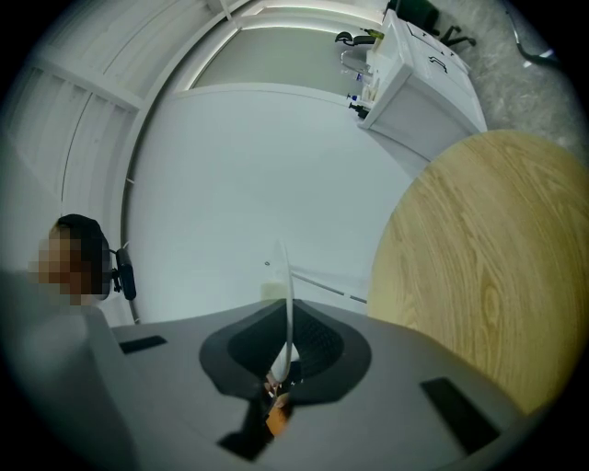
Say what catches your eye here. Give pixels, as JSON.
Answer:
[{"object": "table", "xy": [488, 277]}]

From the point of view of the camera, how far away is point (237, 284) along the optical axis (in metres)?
0.867

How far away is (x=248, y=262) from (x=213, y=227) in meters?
0.322

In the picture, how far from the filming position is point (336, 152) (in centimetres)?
73.1

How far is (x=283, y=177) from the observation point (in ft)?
2.525

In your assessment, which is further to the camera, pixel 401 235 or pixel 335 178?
pixel 335 178

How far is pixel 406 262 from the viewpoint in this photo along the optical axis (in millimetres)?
297

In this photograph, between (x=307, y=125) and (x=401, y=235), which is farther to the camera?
(x=307, y=125)

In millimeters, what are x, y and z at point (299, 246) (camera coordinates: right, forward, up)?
(36, 813, -77)

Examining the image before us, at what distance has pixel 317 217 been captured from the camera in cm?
78.6

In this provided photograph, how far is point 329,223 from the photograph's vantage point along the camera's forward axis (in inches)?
30.96

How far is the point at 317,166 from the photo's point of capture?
750mm

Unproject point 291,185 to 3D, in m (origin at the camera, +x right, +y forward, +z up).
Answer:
(-0.013, 0.773, 0.282)

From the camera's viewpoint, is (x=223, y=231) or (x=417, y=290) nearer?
(x=417, y=290)

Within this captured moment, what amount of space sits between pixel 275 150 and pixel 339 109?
50.4 cm

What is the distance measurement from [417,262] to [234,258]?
90.0 centimetres

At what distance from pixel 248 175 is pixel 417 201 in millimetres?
821

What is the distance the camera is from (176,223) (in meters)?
0.847
